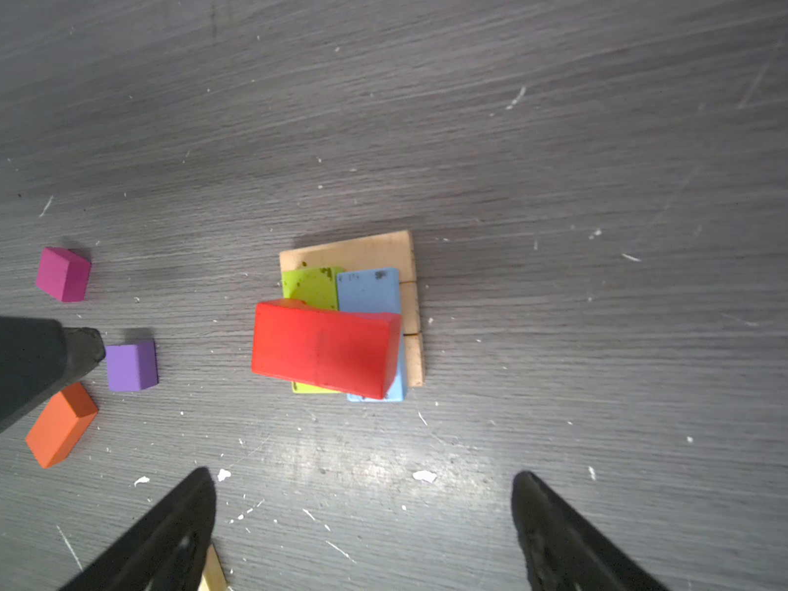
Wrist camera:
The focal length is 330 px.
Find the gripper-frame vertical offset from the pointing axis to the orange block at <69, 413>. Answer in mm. Down by 99 millimetres.
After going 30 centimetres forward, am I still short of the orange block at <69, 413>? Nope.
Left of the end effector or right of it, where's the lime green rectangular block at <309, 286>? Left.
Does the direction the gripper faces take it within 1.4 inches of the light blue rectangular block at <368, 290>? Yep.
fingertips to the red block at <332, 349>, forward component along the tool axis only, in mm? 48 millimetres.
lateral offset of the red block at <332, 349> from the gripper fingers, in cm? Left by 1.2 centimetres.
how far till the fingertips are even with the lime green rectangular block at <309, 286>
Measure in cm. 9.1 centimetres.
